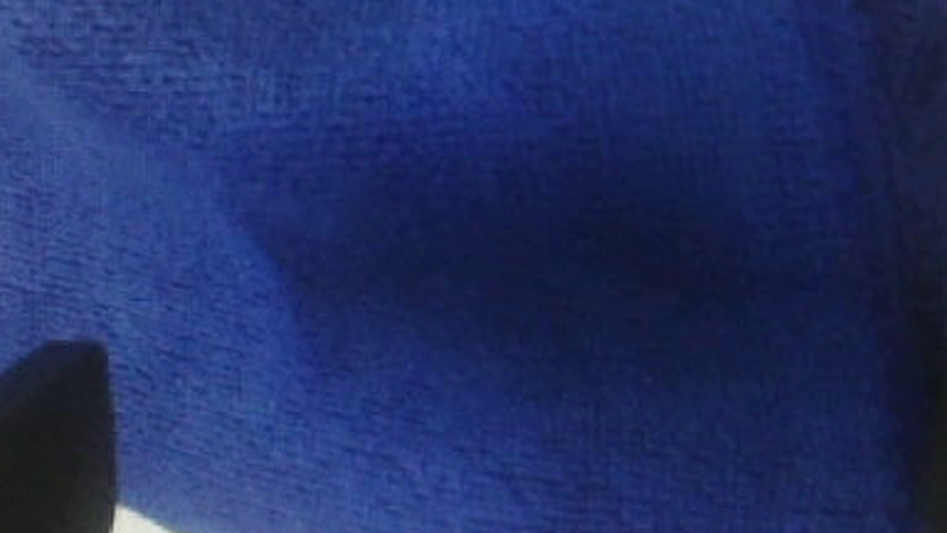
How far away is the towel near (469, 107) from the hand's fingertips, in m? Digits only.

0.033

